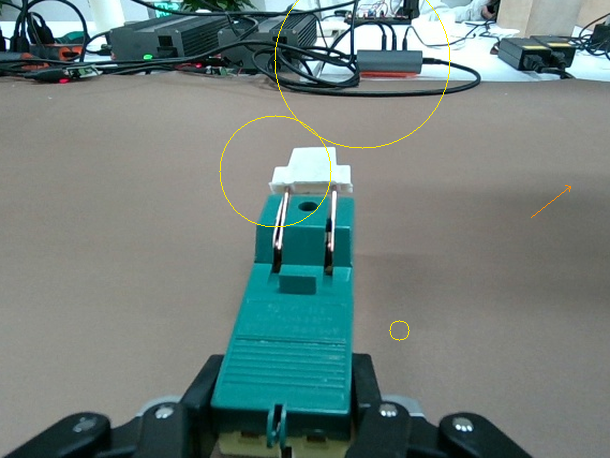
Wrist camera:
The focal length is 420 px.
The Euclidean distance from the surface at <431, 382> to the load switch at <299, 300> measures 6.3 centimetres.
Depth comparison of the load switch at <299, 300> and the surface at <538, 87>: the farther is the surface at <538, 87>.
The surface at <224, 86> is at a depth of 55.9 centimetres.
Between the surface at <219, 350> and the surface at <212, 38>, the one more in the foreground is the surface at <219, 350>.
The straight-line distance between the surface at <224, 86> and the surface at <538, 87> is 40.6 centimetres.
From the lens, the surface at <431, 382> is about 16.4 centimetres away.
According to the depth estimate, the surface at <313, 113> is 45.4 centimetres from the camera.
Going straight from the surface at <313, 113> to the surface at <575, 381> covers 36.2 centimetres.
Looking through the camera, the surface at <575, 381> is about 16.0 centimetres away.
